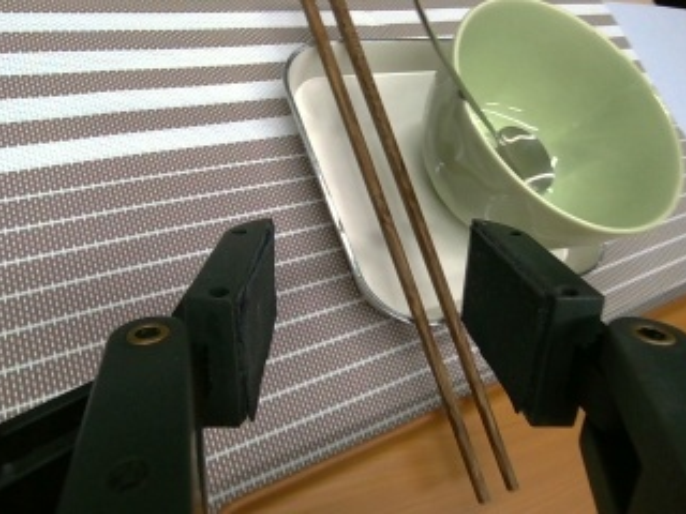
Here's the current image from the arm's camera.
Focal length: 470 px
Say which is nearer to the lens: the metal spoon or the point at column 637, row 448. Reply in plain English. The point at column 637, row 448 is closer to the camera.
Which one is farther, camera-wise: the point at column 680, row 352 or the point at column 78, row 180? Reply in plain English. That's the point at column 78, row 180.
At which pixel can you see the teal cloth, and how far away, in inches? This photo doesn't show any teal cloth.
